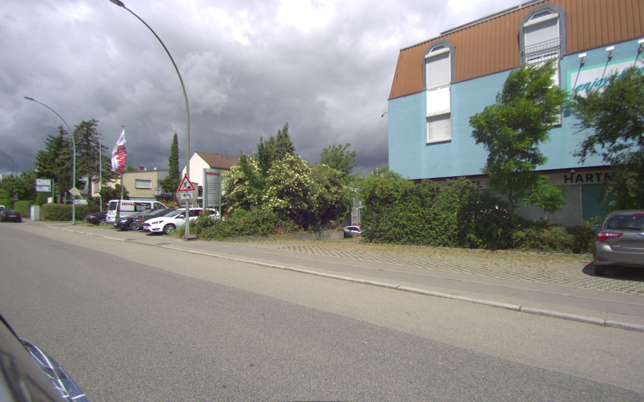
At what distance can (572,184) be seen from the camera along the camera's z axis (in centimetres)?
1586

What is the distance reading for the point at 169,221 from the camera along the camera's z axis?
715 inches

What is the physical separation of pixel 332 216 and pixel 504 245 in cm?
1142

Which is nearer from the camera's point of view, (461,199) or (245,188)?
(461,199)

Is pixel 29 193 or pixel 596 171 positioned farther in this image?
pixel 29 193

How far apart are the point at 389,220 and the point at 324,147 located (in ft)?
126

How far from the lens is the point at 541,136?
1196 cm

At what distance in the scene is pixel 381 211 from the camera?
16.5 m

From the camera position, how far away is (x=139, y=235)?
60.0ft

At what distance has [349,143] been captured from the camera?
55.6 m

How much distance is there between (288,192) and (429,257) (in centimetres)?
1068

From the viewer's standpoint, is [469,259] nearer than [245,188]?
Yes

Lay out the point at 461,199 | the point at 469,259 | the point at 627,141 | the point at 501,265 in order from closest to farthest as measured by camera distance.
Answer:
1. the point at 501,265
2. the point at 469,259
3. the point at 627,141
4. the point at 461,199

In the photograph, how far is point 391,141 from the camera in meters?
19.9

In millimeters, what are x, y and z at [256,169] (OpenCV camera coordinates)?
(-4079, -2018, 22611)

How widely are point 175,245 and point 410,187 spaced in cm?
1054

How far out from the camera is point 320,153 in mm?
53706

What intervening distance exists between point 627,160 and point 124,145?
31.6 metres

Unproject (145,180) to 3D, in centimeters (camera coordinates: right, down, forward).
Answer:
(-2519, -274, 4909)

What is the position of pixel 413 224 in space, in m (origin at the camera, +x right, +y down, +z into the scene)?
(4.45, 1.11, 15.38)

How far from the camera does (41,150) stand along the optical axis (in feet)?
147

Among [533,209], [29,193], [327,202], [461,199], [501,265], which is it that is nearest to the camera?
[501,265]

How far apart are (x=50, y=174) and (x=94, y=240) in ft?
119
